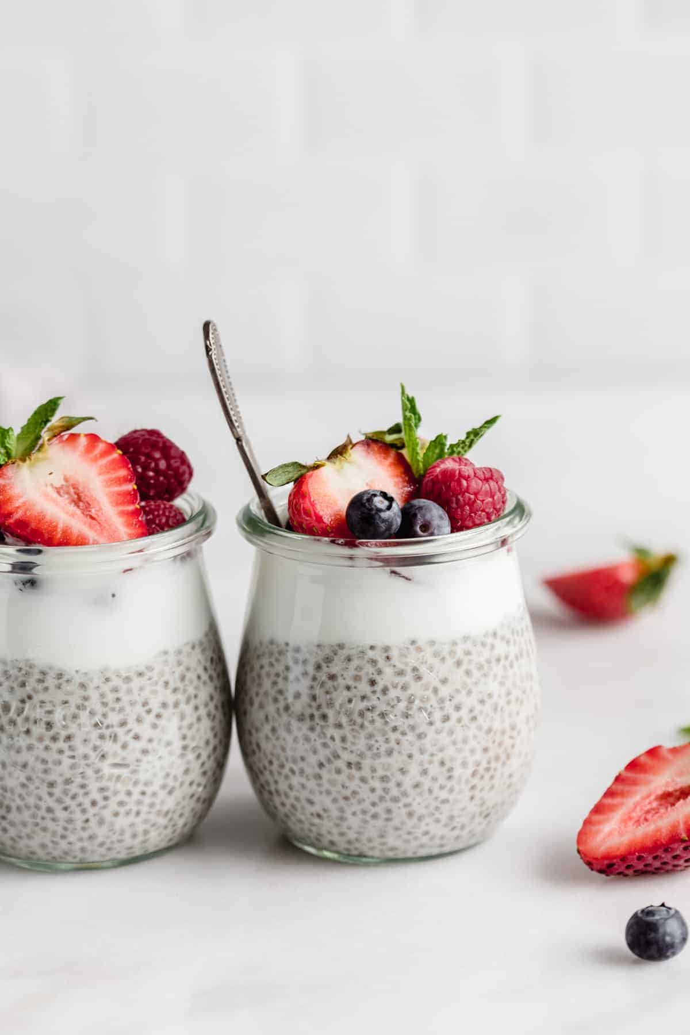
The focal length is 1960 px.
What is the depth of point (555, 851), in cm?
54.2
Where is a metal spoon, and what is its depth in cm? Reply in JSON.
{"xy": [235, 417], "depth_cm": 51.9}
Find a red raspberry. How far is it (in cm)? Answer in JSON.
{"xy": [464, 491], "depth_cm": 50.3}
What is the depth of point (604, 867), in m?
0.517
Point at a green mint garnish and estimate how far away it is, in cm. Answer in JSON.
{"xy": [411, 430], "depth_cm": 52.2}
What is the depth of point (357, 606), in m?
0.508
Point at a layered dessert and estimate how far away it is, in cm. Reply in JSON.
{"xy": [389, 656], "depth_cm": 50.8}
